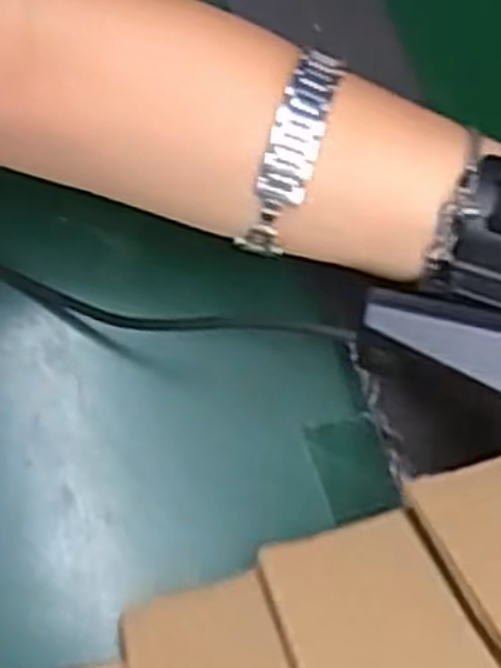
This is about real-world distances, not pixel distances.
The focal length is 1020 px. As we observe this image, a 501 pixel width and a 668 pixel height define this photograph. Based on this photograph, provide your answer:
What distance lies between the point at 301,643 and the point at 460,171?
0.539 feet

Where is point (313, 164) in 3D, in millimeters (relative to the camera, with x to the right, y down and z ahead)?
(22, -59, 360)

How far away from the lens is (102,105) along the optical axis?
347mm

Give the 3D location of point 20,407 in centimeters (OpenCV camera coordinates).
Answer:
(-9.7, 3.1, 43.1)

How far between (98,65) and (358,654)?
204 millimetres

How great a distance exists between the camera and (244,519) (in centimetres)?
43.4

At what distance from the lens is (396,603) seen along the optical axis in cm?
33.8

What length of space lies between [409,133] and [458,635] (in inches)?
6.39

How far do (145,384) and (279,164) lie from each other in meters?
0.131

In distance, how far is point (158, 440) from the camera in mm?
441

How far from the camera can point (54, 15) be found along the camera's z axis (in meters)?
0.336

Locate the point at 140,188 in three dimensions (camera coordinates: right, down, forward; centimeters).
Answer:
(-4.1, -5.4, 37.4)

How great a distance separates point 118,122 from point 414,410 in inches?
7.16

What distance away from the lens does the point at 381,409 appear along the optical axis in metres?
0.448

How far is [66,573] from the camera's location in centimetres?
42.1

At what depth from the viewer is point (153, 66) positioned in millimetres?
343

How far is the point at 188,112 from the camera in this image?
0.350m
